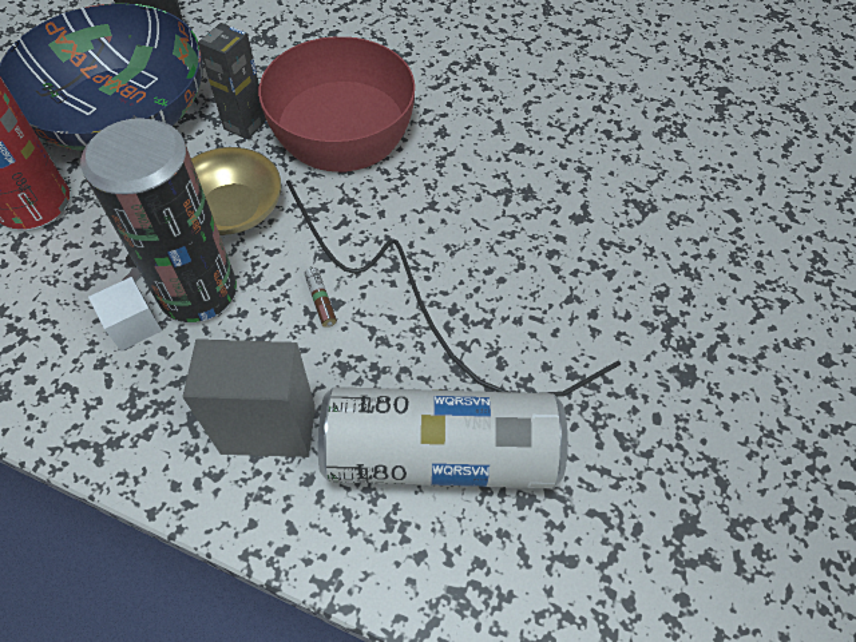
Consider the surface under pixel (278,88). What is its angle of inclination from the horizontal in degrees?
75°.

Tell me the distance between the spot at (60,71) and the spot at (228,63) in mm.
182 millimeters.

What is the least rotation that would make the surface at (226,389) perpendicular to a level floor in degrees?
88°.

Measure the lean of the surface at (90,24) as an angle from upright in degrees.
18°.

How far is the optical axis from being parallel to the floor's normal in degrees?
31°.

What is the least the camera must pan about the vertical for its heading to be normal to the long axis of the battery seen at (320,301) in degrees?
69°.

